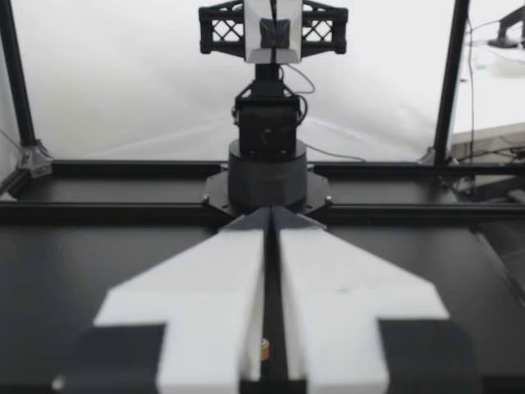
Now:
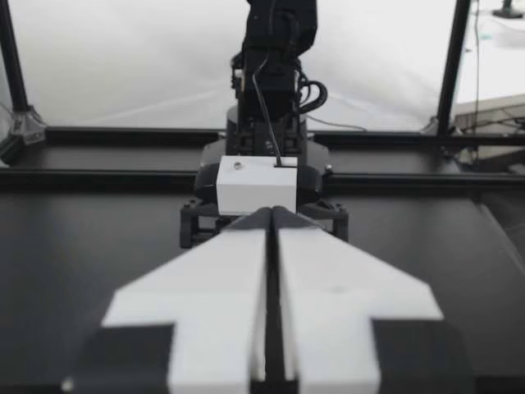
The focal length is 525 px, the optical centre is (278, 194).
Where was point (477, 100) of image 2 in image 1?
[473, 130]
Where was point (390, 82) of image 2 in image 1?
[388, 114]
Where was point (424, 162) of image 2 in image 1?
[422, 193]
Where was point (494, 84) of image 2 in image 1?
[489, 113]
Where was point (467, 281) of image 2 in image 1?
[466, 310]
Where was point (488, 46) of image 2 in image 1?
[483, 76]
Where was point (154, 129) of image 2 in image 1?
[158, 161]
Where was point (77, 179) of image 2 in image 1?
[83, 212]
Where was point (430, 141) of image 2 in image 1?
[427, 171]
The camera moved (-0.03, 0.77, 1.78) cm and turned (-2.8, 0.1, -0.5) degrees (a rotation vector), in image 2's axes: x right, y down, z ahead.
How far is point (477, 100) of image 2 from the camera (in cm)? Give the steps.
In image 1: (473, 130)
Lens distortion: small
With the camera's turn undone = (473, 130) rotated by (2.8, -0.1, 0.5) degrees = (474, 106)
Parallax in y = 106 - 100 = 6 px, too small to triangulate
Depth by eye ~ 105.2 cm
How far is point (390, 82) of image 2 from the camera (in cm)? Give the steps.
In image 1: (388, 114)
Lens distortion: small
With the camera's turn undone = (388, 114) rotated by (2.8, -0.1, 0.5) degrees = (389, 89)
Parallax in y = 89 - 82 = 7 px, too small to triangulate
Depth by eye ~ 93.4 cm
